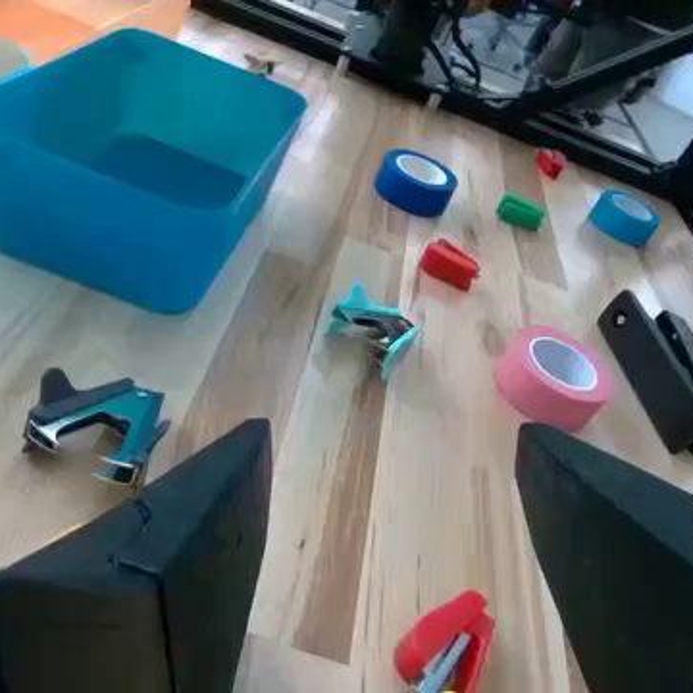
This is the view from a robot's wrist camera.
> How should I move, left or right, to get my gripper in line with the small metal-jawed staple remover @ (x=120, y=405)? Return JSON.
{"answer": "left"}
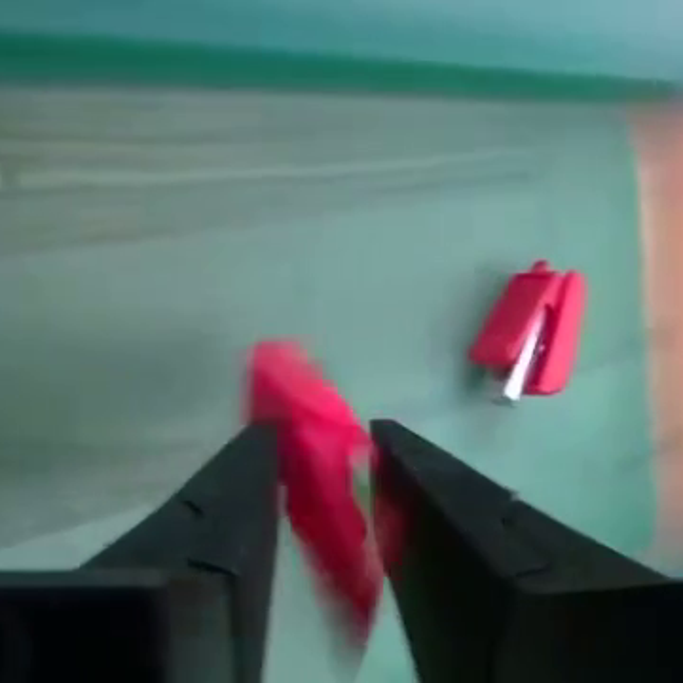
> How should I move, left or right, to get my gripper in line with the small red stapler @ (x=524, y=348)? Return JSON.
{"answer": "right"}
